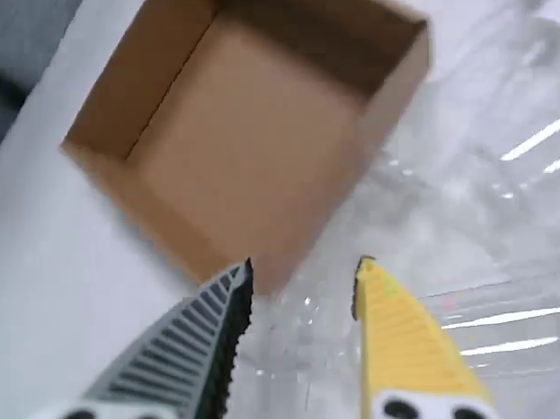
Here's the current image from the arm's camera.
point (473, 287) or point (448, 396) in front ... point (448, 396)
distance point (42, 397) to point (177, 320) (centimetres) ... 25.5
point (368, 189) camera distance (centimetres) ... 20.8
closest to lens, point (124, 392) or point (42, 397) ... point (124, 392)
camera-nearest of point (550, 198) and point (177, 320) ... point (177, 320)
